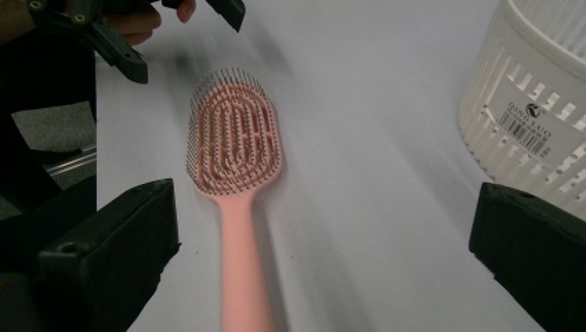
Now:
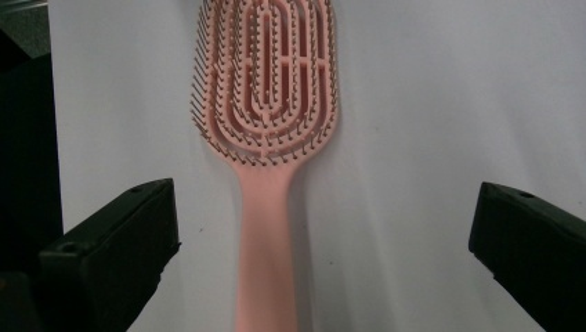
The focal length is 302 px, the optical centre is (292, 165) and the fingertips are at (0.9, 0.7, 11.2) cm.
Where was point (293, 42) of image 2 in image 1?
[249, 125]
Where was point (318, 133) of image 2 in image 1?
[269, 171]
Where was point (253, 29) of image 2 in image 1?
[224, 123]
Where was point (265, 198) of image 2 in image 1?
[237, 214]
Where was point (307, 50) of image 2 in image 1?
[258, 129]
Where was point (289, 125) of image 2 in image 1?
[250, 169]
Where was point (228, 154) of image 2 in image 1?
[211, 192]
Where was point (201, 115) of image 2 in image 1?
[194, 172]
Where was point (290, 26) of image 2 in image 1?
[246, 118]
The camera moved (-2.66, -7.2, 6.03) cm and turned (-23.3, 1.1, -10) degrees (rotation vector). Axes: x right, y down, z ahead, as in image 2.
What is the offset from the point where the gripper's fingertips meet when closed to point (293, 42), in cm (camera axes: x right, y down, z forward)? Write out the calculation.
Same point in image 1: (249, 125)
Lens distortion: small
With the camera's turn undone = (249, 125) rotated by (23.3, -1.1, 10) degrees = (256, -24)
Shift in y = -24 - 42 = -66 px
Pixels from centre = -24 - 165 = -189 px
Depth = (focal length * move down - pixels from centre * move ahead) / shift = (302 * (-7.2) - (-189) * 6.03) / (-66) = (-2174.4 - (-1139.67)) / (-66) = -1034.73 / (-66) = 15.7 cm
Right of the camera = (x - centre x) * depth / focal length = (293 - 292) * 15.7 / 302 = 0.1 cm
Down from the camera = (y - centre y) * depth / focal length = (42 - 165) * 15.7 / 302 = -6.4 cm
From the fingertips = (right, down, depth) - fingertips = (0.1, -6.4, 15.7) - (0.9, 0.7, 11.2) = (-0.8, -7.1, 4.5) cm
Between the fingers? no
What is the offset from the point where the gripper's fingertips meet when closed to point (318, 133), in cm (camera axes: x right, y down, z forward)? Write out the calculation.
Same point in image 1: (269, 171)
Lens distortion: small
With the camera's turn undone = (269, 171) rotated by (23.3, -1.1, 10) degrees = (272, 37)
Shift in y = 37 - 133 = -96 px
Pixels from centre = 37 - 165 = -128 px
Depth = (focal length * move down - pixels from centre * move ahead) / shift = (302 * (-7.2) - (-128) * 6.03) / (-96) = (-2174.4 - (-771.84)) / (-96) = -1402.56 / (-96) = 14.6 cm
Right of the camera = (x - centre x) * depth / focal length = (318 - 292) * 14.6 / 302 = 1.3 cm
Down from the camera = (y - centre y) * depth / focal length = (133 - 165) * 14.6 / 302 = -1.5 cm
From the fingertips = (right, down, depth) - fingertips = (1.3, -1.5, 14.6) - (0.9, 0.7, 11.2) = (0.4, -2.2, 3.4) cm
Between the fingers? no
